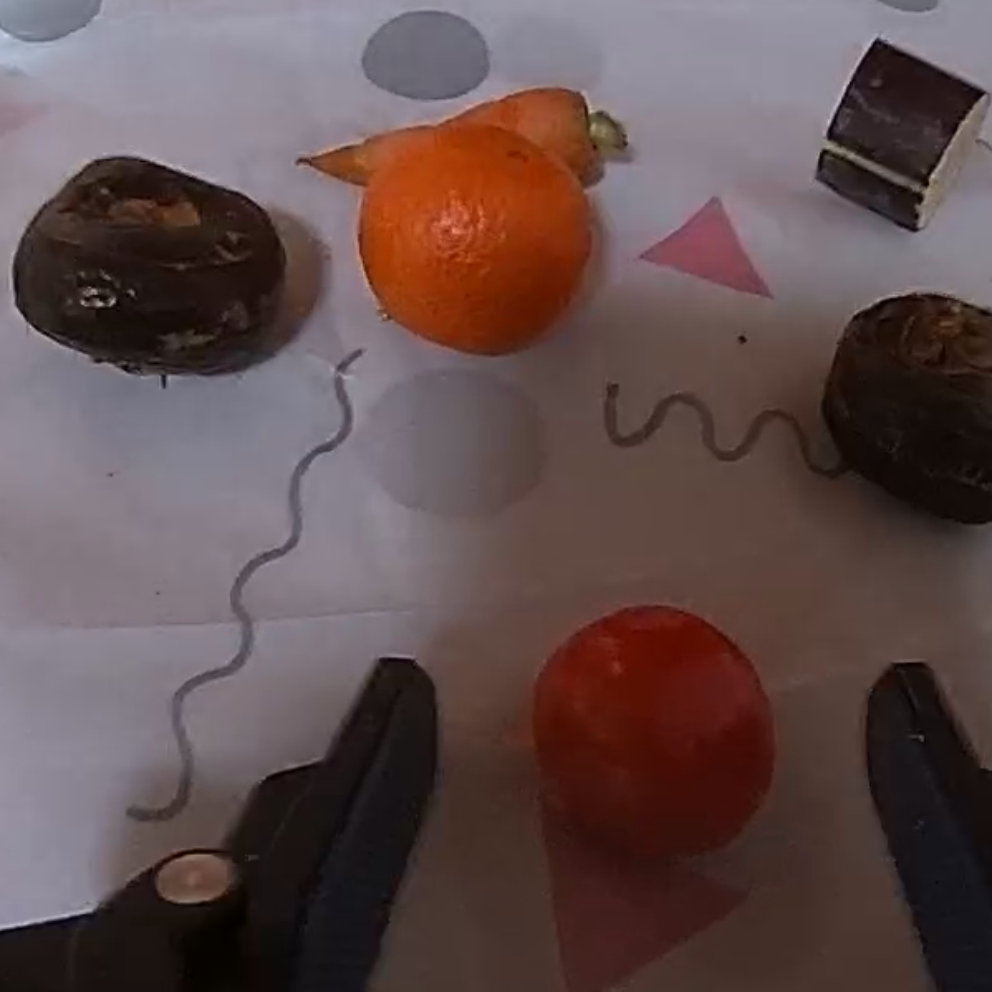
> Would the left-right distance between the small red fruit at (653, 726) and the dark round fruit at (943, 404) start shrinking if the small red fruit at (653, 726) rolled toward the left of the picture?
no
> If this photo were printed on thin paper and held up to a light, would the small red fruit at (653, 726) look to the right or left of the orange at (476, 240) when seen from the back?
left
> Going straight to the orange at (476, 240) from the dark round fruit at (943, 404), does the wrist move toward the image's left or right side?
left
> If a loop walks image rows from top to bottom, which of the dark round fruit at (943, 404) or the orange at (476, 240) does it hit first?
the orange
